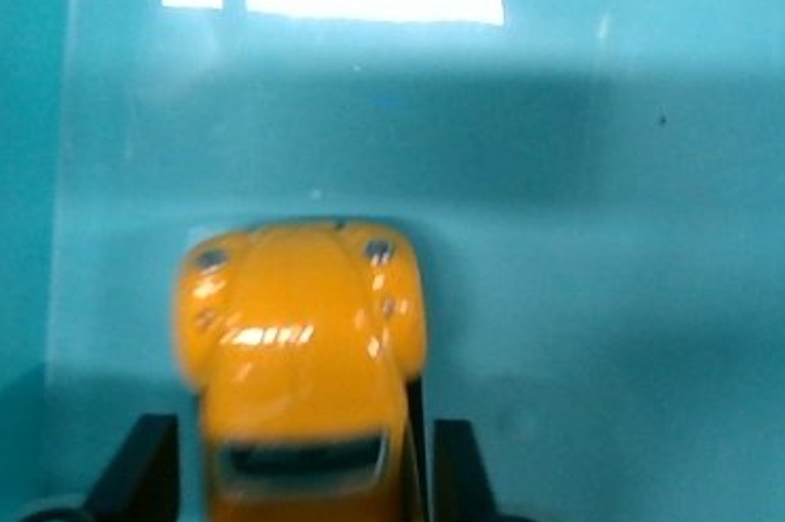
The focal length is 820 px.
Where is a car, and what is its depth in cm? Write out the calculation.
Position in the image: (301, 362)
Opposite edges: (204, 456), (422, 447)
Size in the image = sqrt((422 - 204)**2 + (456 - 447)**2) = 218 px
Physical size ~ 3.8 cm
Depth = focal length * physical size / size in the image = 820 * 3.8 / 218 = 14.3 cm
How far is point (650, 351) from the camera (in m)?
0.19
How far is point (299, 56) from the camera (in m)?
0.18
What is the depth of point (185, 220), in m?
0.19
